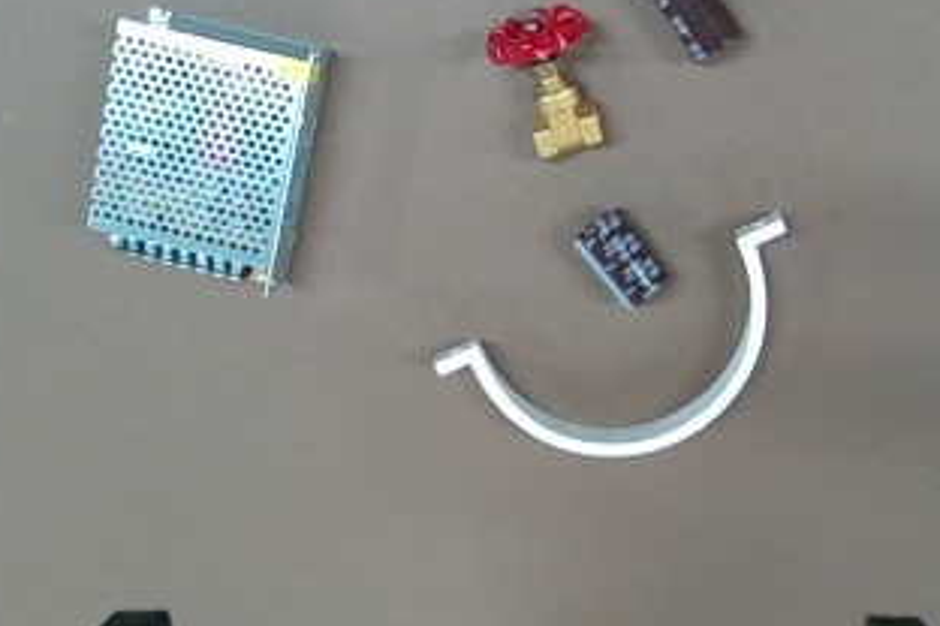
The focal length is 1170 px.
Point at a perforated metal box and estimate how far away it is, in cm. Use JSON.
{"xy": [209, 118], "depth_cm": 59.4}
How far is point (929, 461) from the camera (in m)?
0.646
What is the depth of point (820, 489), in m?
0.650
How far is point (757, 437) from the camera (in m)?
0.646
